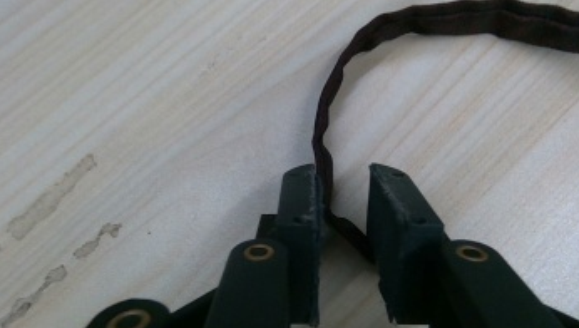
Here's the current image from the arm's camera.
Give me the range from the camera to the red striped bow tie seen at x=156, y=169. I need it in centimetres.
No red striped bow tie in view

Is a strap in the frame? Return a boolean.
True

